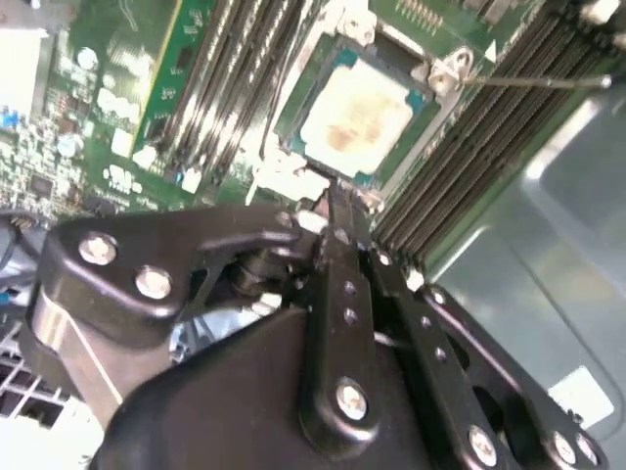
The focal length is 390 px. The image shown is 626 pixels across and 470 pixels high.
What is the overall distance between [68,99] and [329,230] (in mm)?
150

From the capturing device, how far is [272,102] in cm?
18.3

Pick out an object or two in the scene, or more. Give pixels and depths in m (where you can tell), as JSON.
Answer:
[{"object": "cpu", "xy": [354, 110], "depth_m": 0.179}, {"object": "thin wire locking lever", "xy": [548, 82]}]

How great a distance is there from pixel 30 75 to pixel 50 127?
2.8 centimetres

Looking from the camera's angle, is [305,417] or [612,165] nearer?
[305,417]

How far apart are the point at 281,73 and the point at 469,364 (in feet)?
0.466

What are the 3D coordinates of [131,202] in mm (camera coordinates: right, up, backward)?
(-100, 17, -216)

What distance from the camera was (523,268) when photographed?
0.177 meters

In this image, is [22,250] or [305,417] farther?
[22,250]

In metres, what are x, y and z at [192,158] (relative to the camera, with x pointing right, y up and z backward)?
(-0.059, 0.037, -0.193)

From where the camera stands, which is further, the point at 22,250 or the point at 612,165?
the point at 22,250

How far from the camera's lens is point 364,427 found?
0.193ft

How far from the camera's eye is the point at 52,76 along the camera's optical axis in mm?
179

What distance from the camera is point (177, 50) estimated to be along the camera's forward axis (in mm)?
150

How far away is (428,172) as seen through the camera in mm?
202

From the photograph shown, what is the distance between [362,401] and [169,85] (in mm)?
148

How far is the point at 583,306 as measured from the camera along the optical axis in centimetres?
14.4

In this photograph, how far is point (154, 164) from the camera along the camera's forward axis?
0.203m
